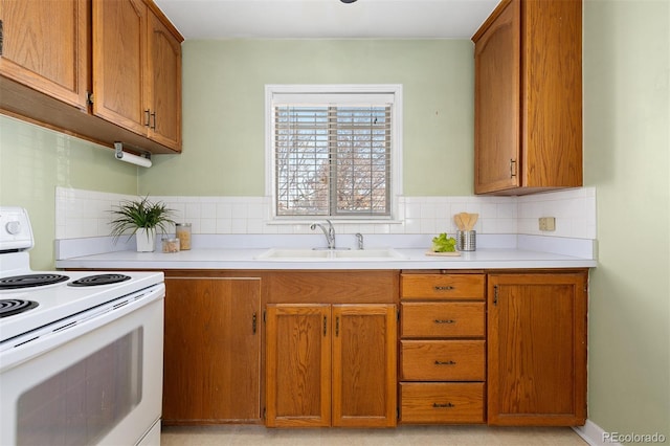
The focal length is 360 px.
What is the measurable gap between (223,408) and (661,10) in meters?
2.64

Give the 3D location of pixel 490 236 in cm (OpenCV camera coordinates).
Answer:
(107, 9, 249)

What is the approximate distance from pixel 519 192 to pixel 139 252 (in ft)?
7.66

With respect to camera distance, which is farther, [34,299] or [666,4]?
[666,4]

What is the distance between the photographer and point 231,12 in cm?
214

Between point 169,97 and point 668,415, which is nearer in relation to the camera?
point 668,415

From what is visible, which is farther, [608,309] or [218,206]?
[218,206]

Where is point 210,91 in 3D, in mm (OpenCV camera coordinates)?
(-846, -896, 2455)

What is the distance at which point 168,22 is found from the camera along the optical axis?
219 cm

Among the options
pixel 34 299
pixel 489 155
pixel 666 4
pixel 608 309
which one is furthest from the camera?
pixel 489 155

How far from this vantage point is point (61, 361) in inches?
38.2

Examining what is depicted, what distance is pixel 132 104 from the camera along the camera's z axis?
5.99 feet

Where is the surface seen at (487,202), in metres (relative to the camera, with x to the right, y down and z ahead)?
(1.05, -0.14, 2.49)

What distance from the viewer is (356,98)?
8.23ft

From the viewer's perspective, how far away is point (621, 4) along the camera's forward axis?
1665mm

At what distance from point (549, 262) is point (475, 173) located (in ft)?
2.77

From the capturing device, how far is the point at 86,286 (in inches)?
49.9

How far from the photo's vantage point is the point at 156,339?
4.81ft

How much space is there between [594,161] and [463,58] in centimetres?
112

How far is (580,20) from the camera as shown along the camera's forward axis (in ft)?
6.23

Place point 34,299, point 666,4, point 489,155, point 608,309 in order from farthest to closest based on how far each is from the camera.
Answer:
point 489,155 > point 608,309 > point 666,4 > point 34,299

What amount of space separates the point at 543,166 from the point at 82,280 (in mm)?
2192

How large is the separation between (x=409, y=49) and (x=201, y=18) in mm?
1355
